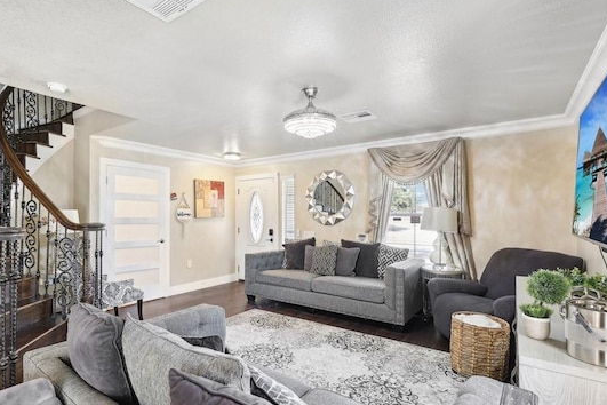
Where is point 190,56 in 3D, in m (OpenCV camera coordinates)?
(-0.77, -0.98, 2.17)

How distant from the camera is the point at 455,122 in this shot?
3957mm

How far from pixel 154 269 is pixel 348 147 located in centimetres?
358

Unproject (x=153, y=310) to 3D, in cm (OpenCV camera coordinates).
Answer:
(-209, 150, 437)

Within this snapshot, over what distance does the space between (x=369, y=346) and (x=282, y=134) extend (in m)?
2.75

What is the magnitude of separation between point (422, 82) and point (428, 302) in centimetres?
268

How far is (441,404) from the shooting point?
2.30 meters

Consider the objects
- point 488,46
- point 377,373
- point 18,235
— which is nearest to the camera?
point 18,235

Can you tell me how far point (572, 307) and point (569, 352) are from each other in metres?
0.22

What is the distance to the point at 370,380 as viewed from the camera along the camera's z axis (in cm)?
260

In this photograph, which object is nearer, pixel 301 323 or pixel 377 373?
pixel 377 373

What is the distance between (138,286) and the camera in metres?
4.73

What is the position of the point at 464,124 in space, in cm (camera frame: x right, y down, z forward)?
(188, -92, 402)

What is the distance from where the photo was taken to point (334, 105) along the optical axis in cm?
325

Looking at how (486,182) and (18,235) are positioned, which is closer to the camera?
(18,235)

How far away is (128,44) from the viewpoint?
1.99m

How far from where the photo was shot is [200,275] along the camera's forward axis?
5680 mm

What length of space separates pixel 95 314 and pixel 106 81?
78.1 inches

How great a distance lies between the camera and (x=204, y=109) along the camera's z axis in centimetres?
327

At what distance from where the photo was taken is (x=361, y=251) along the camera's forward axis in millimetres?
4550

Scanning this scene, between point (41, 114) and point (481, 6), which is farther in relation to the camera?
point (41, 114)

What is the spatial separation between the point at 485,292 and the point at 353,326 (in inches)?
56.9

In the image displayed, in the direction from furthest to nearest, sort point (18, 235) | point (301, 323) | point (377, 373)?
point (301, 323)
point (377, 373)
point (18, 235)
